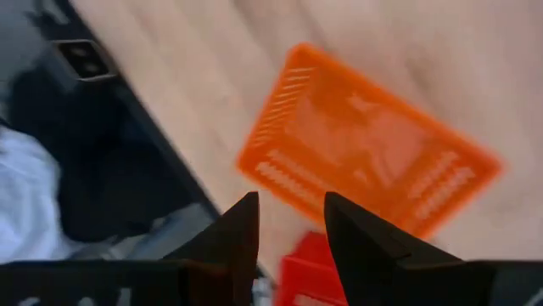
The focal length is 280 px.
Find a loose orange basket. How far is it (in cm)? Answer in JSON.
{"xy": [365, 145], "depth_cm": 24.1}
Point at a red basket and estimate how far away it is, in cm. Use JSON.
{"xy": [306, 276], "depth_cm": 25.7}
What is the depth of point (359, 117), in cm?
23.4
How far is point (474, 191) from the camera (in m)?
0.171
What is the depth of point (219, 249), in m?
0.061
